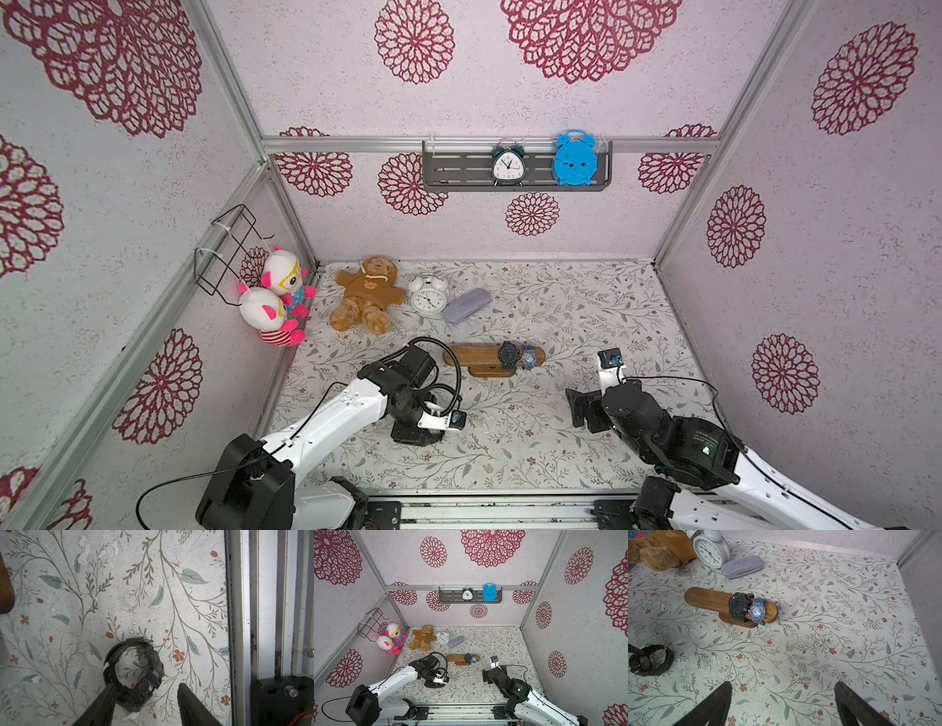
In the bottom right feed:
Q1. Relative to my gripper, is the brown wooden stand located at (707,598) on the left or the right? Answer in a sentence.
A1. To center on the brown wooden stand located at (707,598), the arm must translate left.

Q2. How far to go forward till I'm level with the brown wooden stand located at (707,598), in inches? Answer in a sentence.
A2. Projected onto the approach axis, the distance from the fingertips to the brown wooden stand located at (707,598) comes to 8.8 in.

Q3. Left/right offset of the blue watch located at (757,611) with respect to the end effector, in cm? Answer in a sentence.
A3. To be in line with the blue watch located at (757,611), the fingertips should slide 6.3 cm to the left.

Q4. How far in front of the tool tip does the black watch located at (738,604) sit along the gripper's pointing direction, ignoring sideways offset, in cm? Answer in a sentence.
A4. Measured along the approach axis, the fingertips are short of the black watch located at (738,604) by 19.4 cm.

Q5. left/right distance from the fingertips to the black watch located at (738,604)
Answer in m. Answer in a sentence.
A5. Measured left/right from the fingertips, the black watch located at (738,604) sits 0.111 m to the left.

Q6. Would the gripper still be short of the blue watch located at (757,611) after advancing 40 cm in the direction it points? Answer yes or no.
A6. No

